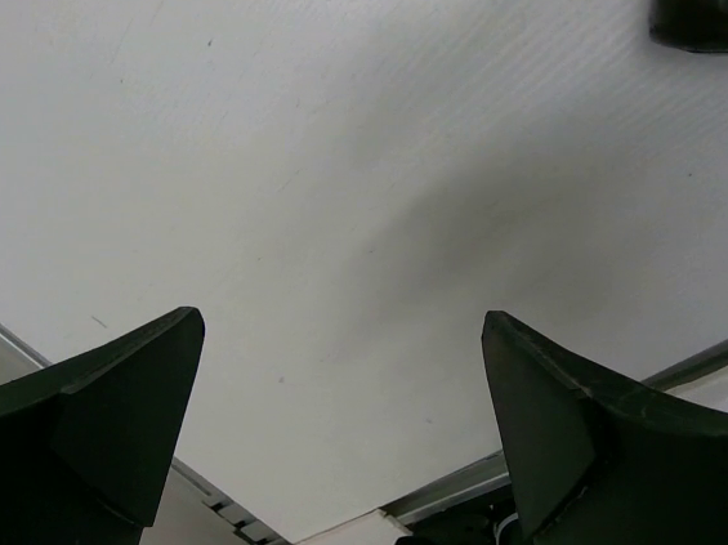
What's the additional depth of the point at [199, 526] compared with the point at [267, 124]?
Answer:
9.5 inches, approximately.
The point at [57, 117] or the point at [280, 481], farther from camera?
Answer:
The point at [280, 481].
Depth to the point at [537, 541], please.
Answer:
The camera is 4.2 inches from the point at [537, 541].
